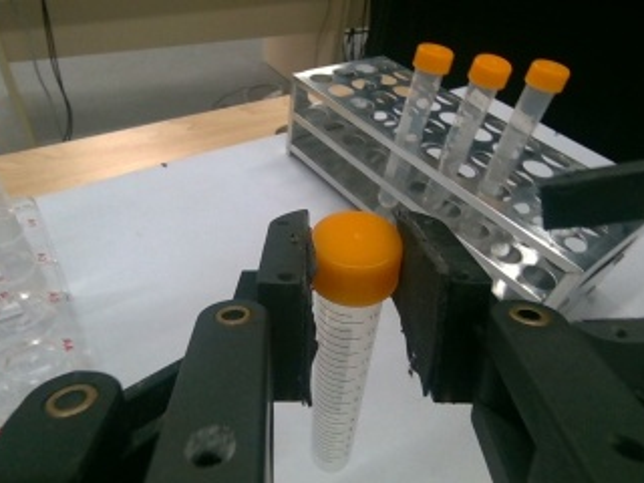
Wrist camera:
So how far away from us is the metal rack at (x=576, y=242) in this picture in centimetres?
22.8
So how far away from us is the spot at (x=137, y=43) in this picture in centimetres?
135.2
So how far away from us is the spot at (x=494, y=81) in this picture in centimetres?
24.6
So how far away from us is the orange cap at (x=357, y=262) in this picture in centimetres?
8.7
So how far away from us is the spot at (x=256, y=33) in this picture in centimetres?
155.4
So how far away from us is the spot at (x=224, y=79) in this picture in centimetres?
207.8
How far away does the spot at (x=367, y=411) sit from the point where this was shot in centimetres?
22.3
The orange cap at (x=357, y=262) from the metal rack at (x=576, y=242), distance in centimetres?
18.8
